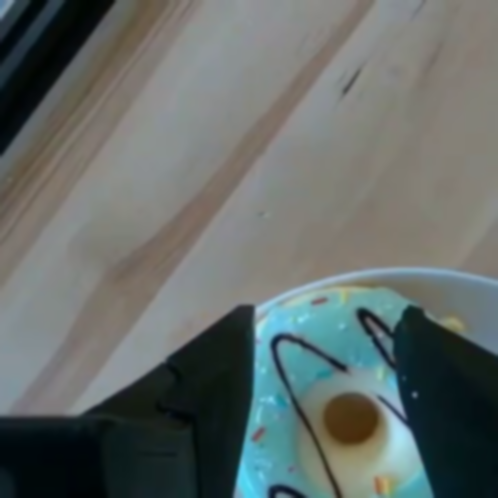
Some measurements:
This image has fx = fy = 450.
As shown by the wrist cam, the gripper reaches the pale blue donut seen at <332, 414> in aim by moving down.
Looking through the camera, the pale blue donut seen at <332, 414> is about 11 centimeters away.
